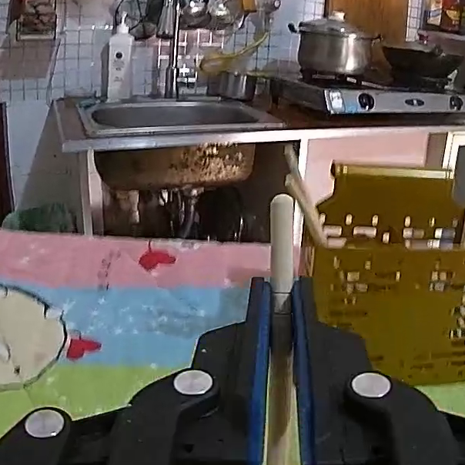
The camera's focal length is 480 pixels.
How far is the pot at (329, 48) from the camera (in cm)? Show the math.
Physical span ~ 26.1 cm
Opposite edges: (298, 55), (376, 36)
Apparent span = sqrt((376 - 298)**2 + (55 - 36)**2) = 80 px
Depth = focal length * physical span / apparent span = 480 * 26.1 / 80 = 156.6 cm
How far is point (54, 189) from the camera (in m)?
1.54
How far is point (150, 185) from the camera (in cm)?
118.2
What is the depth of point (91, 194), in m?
1.06
